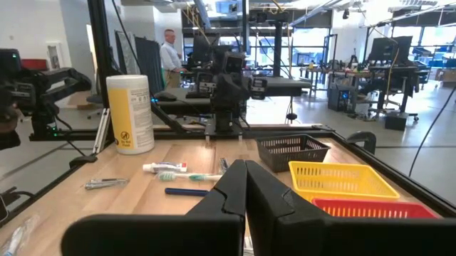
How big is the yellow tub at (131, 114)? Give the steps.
True size ≈ 21.3 cm
Edges: (126, 75), (135, 154)
Size in the image = √((135 - 126)² + (154 - 75)²) = 80 px
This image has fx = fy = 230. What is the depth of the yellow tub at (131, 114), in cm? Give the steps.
Depth = focal length · true size / size in the image = 230 · 21.3 / 80 = 61.2 cm
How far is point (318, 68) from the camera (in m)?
4.723
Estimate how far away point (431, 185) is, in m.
2.061
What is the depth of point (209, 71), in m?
0.589
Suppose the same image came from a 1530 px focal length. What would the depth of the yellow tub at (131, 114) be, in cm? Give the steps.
Depth = focal length · true size / size in the image = 1530 · 21.3 / 80 = 407.4 cm
